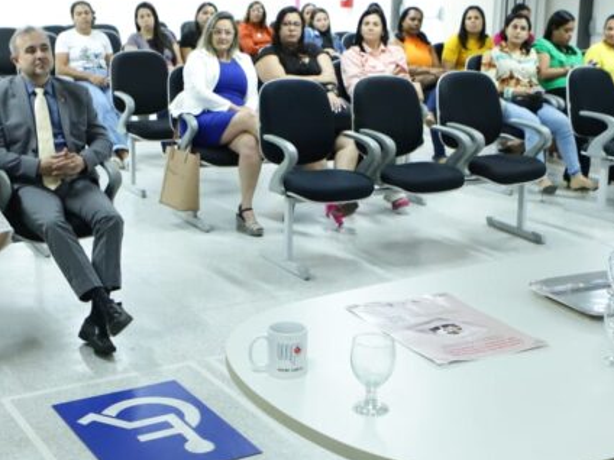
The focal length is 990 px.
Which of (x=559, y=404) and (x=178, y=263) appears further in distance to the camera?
(x=178, y=263)

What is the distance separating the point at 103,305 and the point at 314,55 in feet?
12.5

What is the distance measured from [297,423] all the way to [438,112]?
4.36 metres

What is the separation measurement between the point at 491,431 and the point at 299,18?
5.79m

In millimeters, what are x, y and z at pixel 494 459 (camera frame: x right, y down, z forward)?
(310, 380, 1640)

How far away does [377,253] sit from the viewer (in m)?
5.52

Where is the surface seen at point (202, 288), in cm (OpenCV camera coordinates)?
(-51, 29, 484)

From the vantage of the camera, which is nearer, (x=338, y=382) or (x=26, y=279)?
(x=338, y=382)

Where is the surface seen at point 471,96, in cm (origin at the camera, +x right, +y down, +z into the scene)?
(98, -80, 596)

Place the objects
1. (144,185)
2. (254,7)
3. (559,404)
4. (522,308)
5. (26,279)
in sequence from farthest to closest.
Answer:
(254,7)
(144,185)
(26,279)
(522,308)
(559,404)

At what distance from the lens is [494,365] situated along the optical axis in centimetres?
203

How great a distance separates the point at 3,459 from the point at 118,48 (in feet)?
21.7

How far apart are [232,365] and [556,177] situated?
5689 mm

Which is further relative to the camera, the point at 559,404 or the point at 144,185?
the point at 144,185

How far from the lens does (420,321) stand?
2.25 meters

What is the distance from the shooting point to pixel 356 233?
19.5ft

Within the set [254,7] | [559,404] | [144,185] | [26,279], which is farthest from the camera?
[254,7]

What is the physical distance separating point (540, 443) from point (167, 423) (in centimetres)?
192

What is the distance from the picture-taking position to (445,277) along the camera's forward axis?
102 inches

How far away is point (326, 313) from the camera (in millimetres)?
2287

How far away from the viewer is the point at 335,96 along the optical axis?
23.0 ft

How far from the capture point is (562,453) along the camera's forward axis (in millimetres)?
1671

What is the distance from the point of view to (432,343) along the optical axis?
212cm
